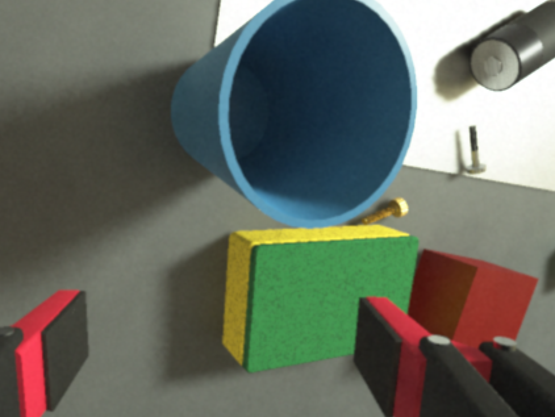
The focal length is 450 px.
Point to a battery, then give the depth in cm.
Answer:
(530, 42), 27.6 cm

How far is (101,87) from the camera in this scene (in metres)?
0.197

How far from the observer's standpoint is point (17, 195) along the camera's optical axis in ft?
0.615

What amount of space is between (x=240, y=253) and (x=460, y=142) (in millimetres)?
172

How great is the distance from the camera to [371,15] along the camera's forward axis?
155 mm

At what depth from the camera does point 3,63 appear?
17.7 centimetres

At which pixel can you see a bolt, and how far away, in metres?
(392, 209), 0.286 metres

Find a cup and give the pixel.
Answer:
(304, 105)

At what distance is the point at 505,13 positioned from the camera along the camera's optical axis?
0.307 m

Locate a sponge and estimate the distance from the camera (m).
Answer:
(309, 290), 0.235 m

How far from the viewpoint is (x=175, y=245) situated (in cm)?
22.8

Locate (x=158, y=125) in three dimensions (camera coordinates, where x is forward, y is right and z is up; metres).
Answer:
(0.213, -0.057, 0.039)

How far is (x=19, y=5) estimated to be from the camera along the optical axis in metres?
0.177

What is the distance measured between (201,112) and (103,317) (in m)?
0.124

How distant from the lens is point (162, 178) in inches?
8.61

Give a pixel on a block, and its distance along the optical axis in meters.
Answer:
(468,297), 0.284 meters

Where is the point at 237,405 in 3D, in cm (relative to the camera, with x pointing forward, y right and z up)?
(26.8, -2.5, -12.1)

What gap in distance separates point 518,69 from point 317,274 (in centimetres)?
16.3
